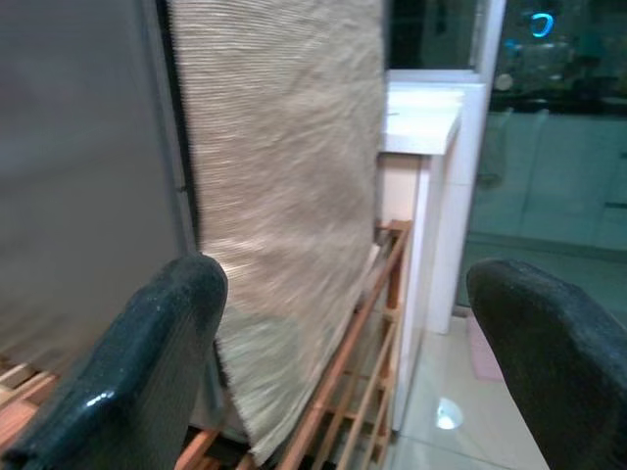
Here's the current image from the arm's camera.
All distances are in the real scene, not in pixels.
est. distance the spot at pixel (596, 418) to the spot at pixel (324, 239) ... 11 inches
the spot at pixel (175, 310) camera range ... 3 inches
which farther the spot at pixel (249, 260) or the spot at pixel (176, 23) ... the spot at pixel (249, 260)
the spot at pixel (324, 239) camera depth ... 13 inches
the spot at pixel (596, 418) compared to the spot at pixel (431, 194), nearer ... the spot at pixel (596, 418)
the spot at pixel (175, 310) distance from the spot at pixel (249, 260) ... 6 inches
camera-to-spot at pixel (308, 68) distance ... 10 inches
